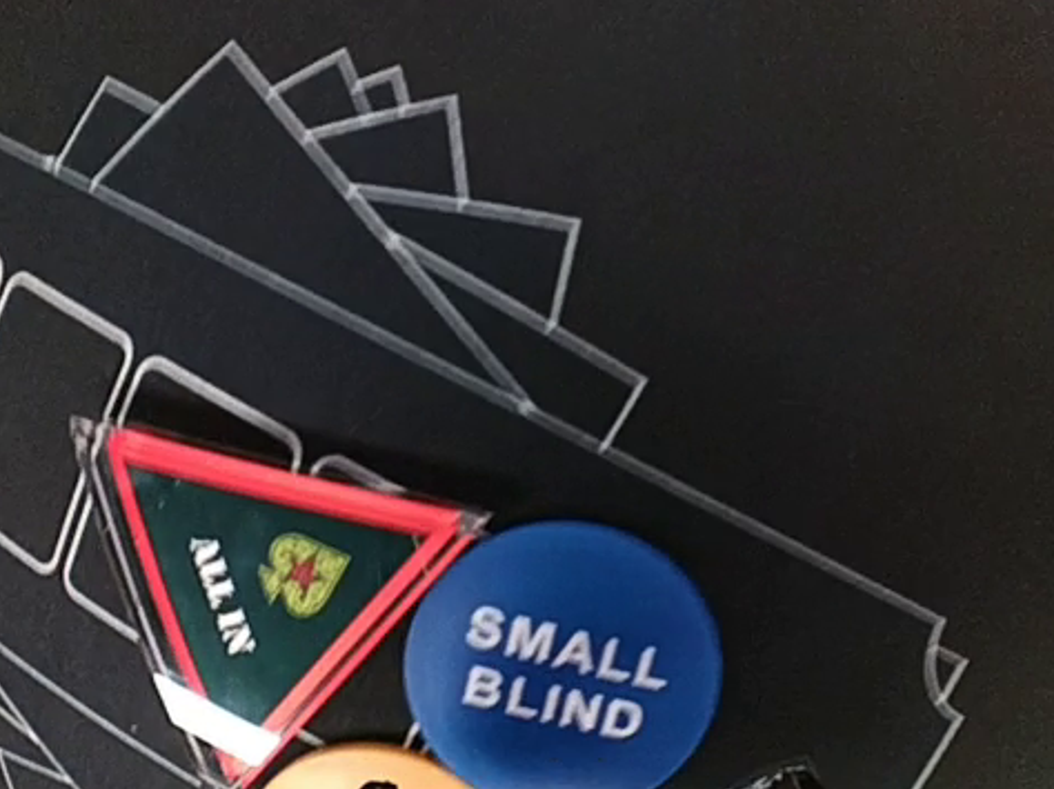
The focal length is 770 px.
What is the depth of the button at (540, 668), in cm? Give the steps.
True size ≈ 4.8 cm
Endpoints: (405, 668), (719, 668)
Size in pixels = 719 - 405 = 314 px
Depth = focal length · true size / size in pixels = 770 · 4.8 / 314 = 11.8 cm
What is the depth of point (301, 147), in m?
0.11
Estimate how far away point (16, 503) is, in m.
0.11
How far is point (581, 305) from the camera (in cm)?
11.5
